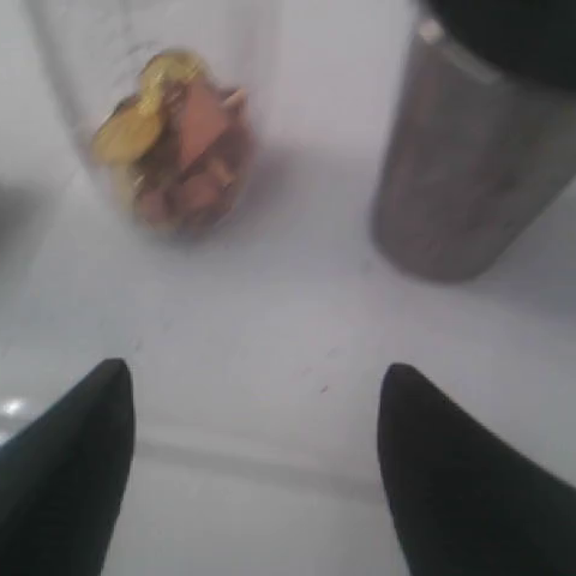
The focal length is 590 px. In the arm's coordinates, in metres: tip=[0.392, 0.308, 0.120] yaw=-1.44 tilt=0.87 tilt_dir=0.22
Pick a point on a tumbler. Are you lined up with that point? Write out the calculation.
Tumbler: pixel (491, 156)
Where the gripper would land if lowered straight down: (278, 507)
Offset right in the image ≈ 0.072 m
Offset up in the image ≈ 0.093 m
Image right, in the arm's axes = (cos(yaw), sin(yaw)) = (cos(-1.44), sin(-1.44)) = (0.130, -0.991)
Image up, in the arm's axes = (-sin(yaw), cos(yaw)) = (0.991, 0.130)
Move = offset right × image right + offset up × image up = 0.072 × (0.130, -0.991) + 0.093 × (0.991, 0.130) = (0.102, -0.059) m
New position = tip + move = (0.392, 0.308) + (0.102, -0.059) = (0.494, 0.249) m
Distance to move = √(0.102² + (-0.059)²) = 0.118 m
Lined up (within 0.02 m)? 0.118 ≥ 0.02, so no
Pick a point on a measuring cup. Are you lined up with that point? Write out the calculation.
Measuring cup: pixel (167, 133)
Where the gripper would land if lowered straight down: (278, 507)
Offset right in the image ≈ -0.039 m
Offset up in the image ≈ 0.126 m
Image right, in the arm's axes = (cos(yaw), sin(yaw)) = (cos(-1.44), sin(-1.44)) = (0.130, -0.991)
Image up, in the arm's axes = (-sin(yaw), cos(yaw)) = (0.991, 0.130)
Move = offset right × image right + offset up × image up = -0.039 × (0.130, -0.991) + 0.126 × (0.991, 0.130) = (0.120, 0.055) m
New position = tip + move = (0.392, 0.308) + (0.120, 0.055) = (0.512, 0.363) m
Distance to move = √(0.120² + 0.055²) = 0.132 m
Lined up (within 0.02 m)? 0.132 ≥ 0.02, so no
